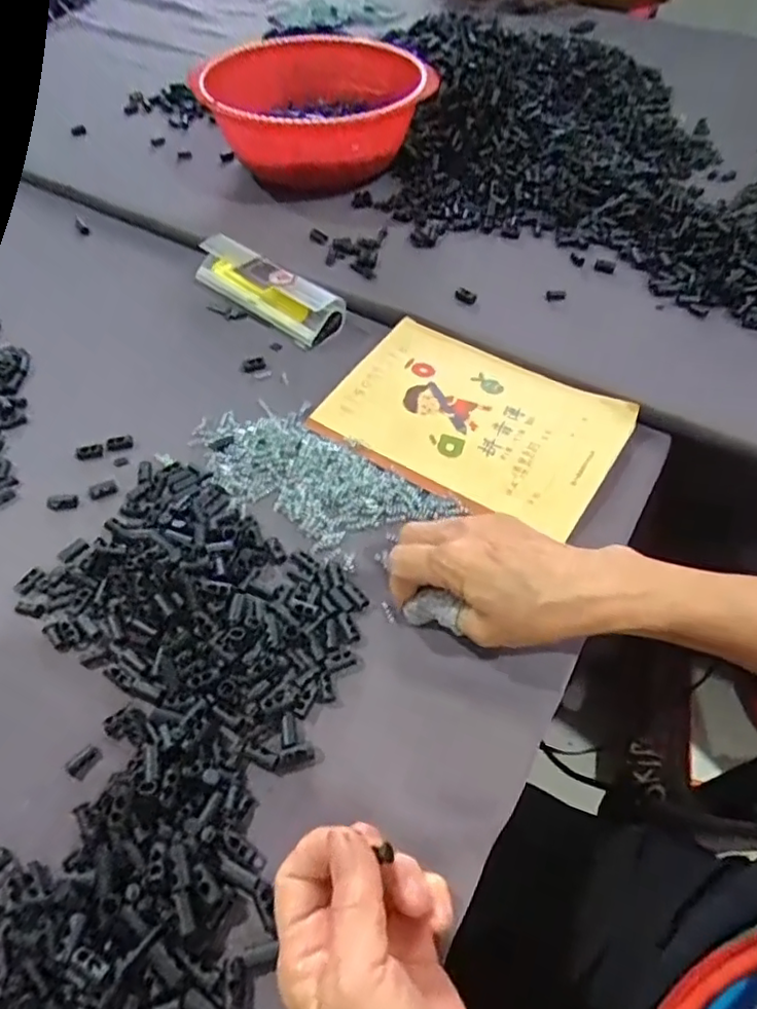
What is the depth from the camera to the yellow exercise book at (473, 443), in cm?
46.3
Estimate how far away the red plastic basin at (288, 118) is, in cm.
65.4
